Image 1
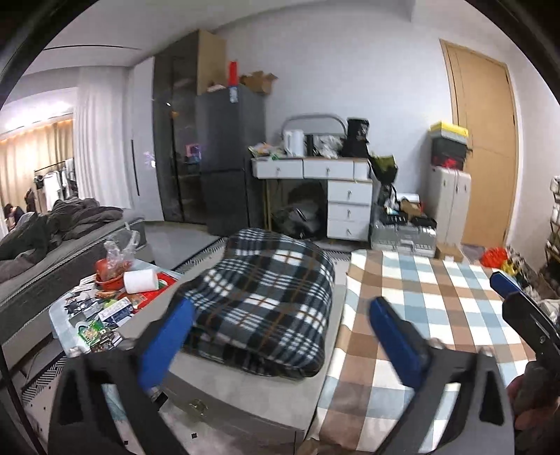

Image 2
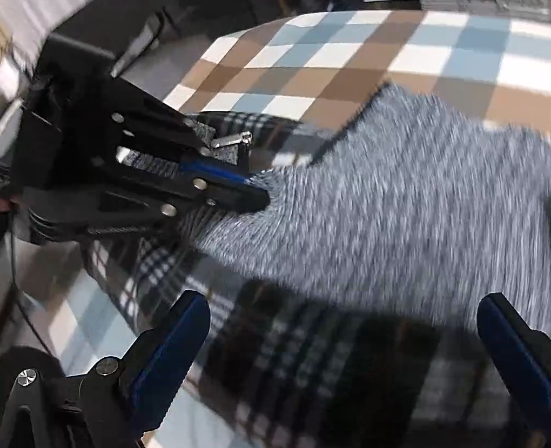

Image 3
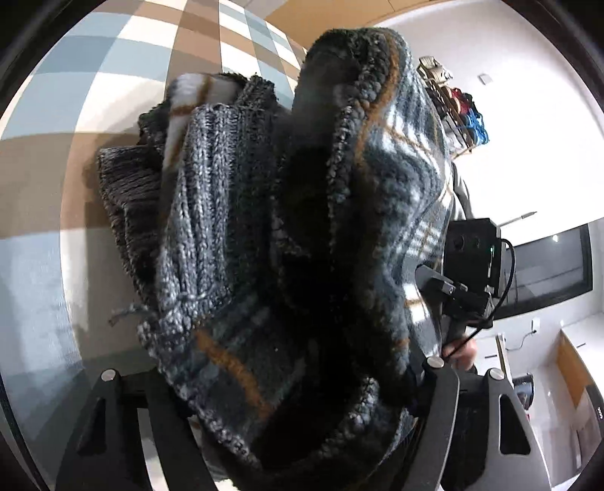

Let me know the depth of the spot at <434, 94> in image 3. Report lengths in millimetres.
981 mm

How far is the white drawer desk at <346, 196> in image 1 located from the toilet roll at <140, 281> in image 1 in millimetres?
1394 mm

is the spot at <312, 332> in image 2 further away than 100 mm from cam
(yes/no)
yes

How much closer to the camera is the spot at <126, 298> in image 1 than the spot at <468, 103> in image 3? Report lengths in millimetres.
367 mm

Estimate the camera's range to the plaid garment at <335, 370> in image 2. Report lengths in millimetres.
134 mm

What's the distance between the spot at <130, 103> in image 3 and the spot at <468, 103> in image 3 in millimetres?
1654 mm

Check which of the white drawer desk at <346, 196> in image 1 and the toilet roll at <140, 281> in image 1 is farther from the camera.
the white drawer desk

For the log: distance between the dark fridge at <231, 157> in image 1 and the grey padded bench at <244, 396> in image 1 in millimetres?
1706 mm

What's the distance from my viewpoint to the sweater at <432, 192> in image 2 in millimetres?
153 mm

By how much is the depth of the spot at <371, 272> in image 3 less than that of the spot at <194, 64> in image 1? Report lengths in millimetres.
1378 mm

